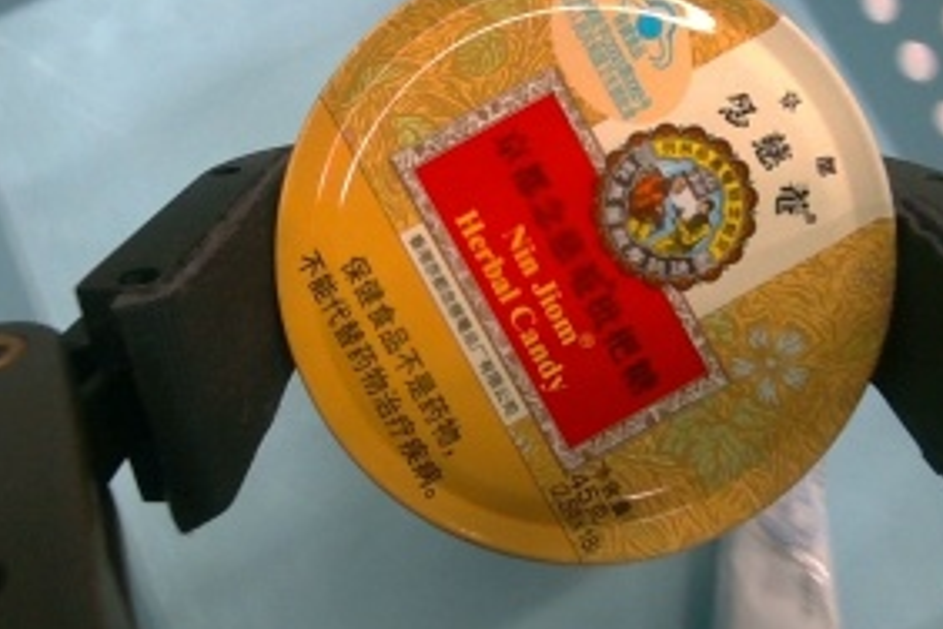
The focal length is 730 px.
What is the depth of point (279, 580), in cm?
14.8
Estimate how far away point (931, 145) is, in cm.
15.8
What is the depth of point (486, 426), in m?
0.074
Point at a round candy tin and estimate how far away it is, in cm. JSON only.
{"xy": [586, 239], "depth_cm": 7.3}
